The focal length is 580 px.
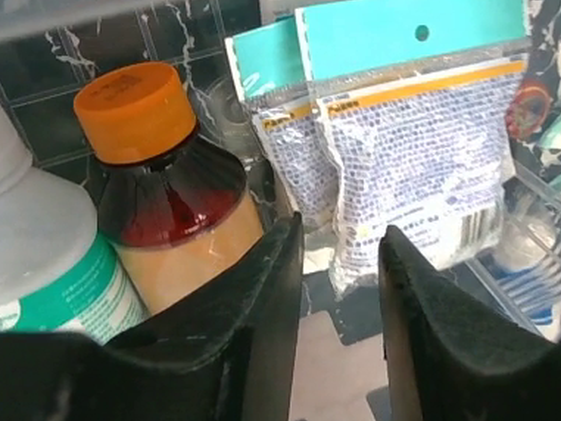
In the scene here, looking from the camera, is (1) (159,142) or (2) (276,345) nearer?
(2) (276,345)

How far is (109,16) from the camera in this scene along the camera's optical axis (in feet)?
0.546

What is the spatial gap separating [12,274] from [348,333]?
0.116 m

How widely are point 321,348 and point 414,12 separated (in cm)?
11.6

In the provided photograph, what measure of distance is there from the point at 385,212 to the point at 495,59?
59 millimetres

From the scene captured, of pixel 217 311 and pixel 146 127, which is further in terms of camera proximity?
pixel 146 127

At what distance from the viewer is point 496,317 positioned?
8.3 cm

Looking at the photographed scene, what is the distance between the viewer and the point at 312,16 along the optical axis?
14.7 centimetres

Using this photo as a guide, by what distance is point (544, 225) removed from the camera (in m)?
0.215

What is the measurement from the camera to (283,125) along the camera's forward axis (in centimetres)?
16.7

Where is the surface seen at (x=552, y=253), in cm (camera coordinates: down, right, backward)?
(1.7, 10.3, -20.9)

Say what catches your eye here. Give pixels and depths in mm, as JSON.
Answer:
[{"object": "orange-cap bottle", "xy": [167, 193], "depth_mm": 162}, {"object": "packets", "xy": [423, 147], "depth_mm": 173}]

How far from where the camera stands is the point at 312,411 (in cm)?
18.6

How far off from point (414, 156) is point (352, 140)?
0.023m

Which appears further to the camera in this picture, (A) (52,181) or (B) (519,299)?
(B) (519,299)

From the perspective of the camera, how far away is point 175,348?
0.072 meters

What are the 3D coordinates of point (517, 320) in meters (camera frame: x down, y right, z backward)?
(0.038, 0.082, -0.196)

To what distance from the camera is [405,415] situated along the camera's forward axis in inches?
3.36
